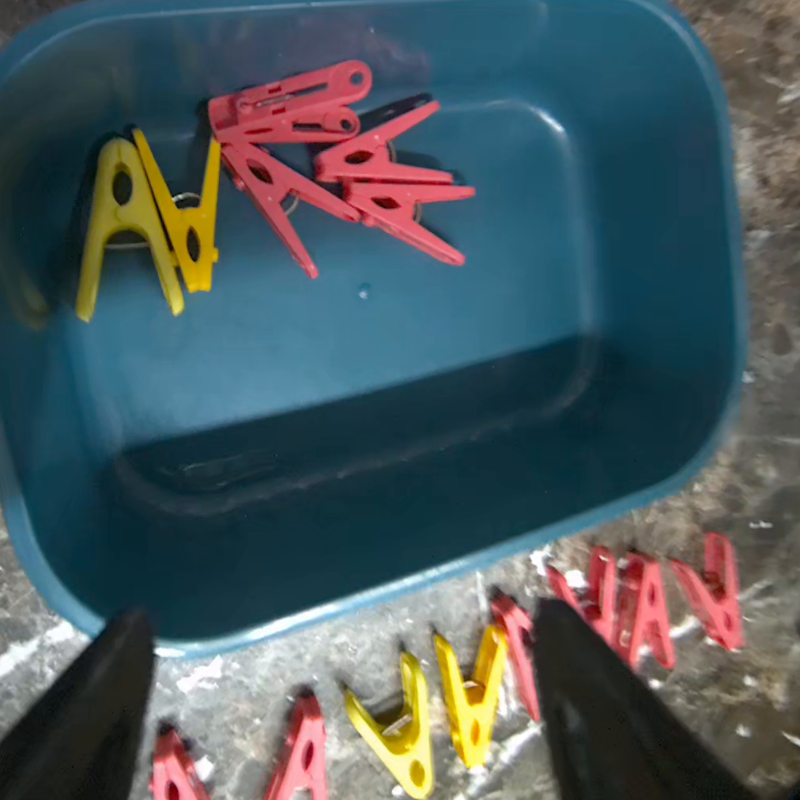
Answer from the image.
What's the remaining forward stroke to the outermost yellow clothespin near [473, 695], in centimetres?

8 centimetres ahead.

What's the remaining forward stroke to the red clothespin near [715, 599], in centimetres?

12 centimetres ahead.

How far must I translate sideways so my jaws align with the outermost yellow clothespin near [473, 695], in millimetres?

Best guess: 62 millimetres to the right.

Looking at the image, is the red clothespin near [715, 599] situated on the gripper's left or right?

Pretty sure it's right.

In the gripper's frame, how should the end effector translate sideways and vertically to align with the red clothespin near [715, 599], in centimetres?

You'd move 20 centimetres to the right and 15 centimetres down.

